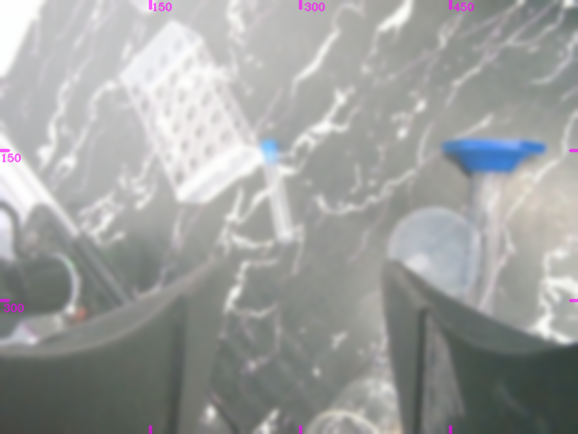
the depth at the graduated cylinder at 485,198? about 24.0 cm
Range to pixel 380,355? about 28.7 cm
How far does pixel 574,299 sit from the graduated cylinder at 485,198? about 8.3 cm
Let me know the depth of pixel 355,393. about 29.3 cm
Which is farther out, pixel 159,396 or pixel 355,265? pixel 355,265
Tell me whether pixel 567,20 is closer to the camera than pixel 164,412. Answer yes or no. no
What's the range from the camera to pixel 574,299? about 22.7 cm
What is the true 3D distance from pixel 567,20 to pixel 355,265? about 21.2 cm
